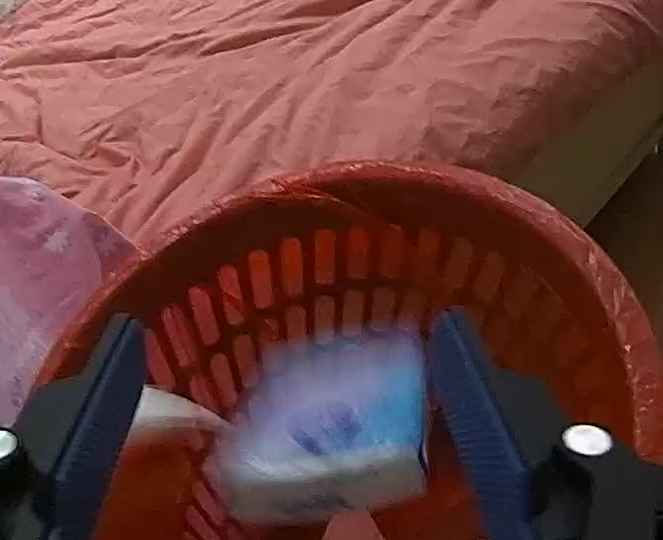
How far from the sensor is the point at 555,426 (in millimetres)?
87

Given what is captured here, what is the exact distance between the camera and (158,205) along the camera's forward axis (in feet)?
2.49

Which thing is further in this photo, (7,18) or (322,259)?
(7,18)

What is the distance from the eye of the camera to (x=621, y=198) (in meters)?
1.08

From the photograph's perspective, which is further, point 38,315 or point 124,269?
point 38,315

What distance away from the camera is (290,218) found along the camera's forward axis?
317 mm

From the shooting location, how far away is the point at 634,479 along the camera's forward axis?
0.239 ft

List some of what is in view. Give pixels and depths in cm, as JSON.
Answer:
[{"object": "red basket", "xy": [640, 350], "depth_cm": 18.4}]

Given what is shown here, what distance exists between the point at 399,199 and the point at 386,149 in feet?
1.32

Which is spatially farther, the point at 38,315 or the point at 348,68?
the point at 348,68

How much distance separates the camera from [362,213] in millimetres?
305

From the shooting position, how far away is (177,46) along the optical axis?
1.08 metres

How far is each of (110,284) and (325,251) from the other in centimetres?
11.6

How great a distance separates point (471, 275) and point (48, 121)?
1019 millimetres

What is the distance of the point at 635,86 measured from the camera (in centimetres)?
84.8

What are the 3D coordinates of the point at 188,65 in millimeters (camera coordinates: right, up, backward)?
(-252, 356, -1012)

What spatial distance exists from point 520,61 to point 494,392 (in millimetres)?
702

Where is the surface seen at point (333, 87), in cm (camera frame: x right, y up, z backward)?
(0.4, 24.0, -78.3)
